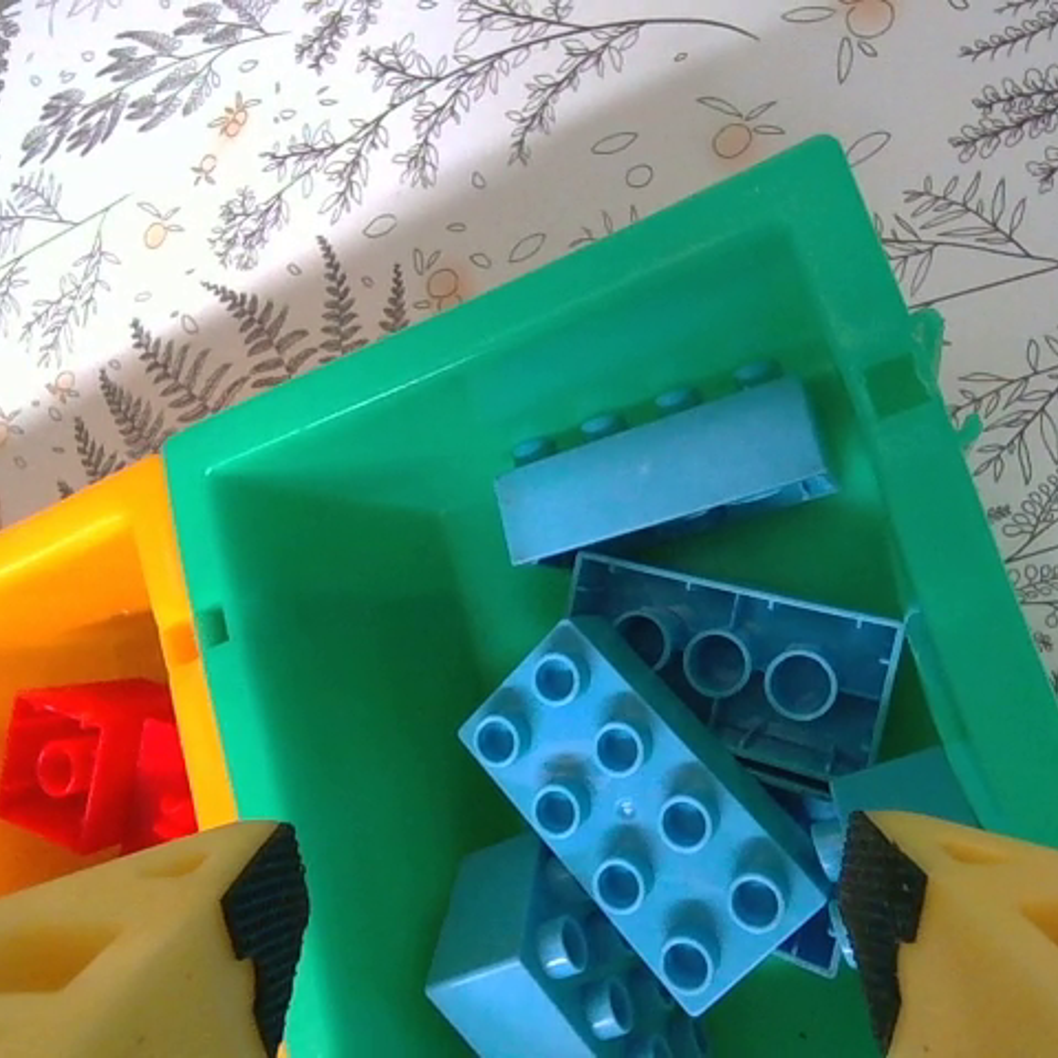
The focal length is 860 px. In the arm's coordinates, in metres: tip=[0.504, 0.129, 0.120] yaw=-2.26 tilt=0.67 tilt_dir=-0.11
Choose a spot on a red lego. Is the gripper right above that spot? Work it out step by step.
Red lego: at (93, 770)
Going straight down, the gripper lands at: (699, 772)
Offset right in the image ≈ -0.145 m
Offset up in the image ≈ -0.008 m
Image right, in the arm's axes = (cos(yaw), sin(yaw)) = (cos(-2.26), sin(-2.26)) = (-0.636, -0.772)
Image up, in the arm's axes = (-sin(yaw), cos(yaw)) = (0.772, -0.636)
Move = offset right × image right + offset up × image up = -0.145 × (-0.636, -0.772) + (-0.008) × (0.772, -0.636) = (0.086, 0.117) m
Target = tip + move = (0.504, 0.129) + (0.086, 0.117) = (0.590, 0.246) m
Distance to move = √(0.086² + 0.117²) = 0.145 m
Lined up (within 0.02 m)? 0.145 ≥ 0.02, so no
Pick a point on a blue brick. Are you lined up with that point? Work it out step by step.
Blue brick: at (684, 849)
Going straight down, the gripper lands at: (699, 772)
Offset right in the image ≈ -0.002 m
Offset up in the image ≈ -0.012 m
Image right, in the arm's axes = (cos(yaw), sin(yaw)) = (cos(-2.26), sin(-2.26)) = (-0.636, -0.772)
Image up, in the arm's axes = (-sin(yaw), cos(yaw)) = (0.772, -0.636)
Move = offset right × image right + offset up × image up = -0.002 × (-0.636, -0.772) + (-0.012) × (0.772, -0.636) = (-0.008, 0.009) m
Target = tip + move = (0.504, 0.129) + (-0.008, 0.009) = (0.496, 0.138) m
Distance to move = √((-0.008)² + 0.009²) = 0.012 m
Lined up (within 0.02 m)? 0.012 < 0.02, so yes
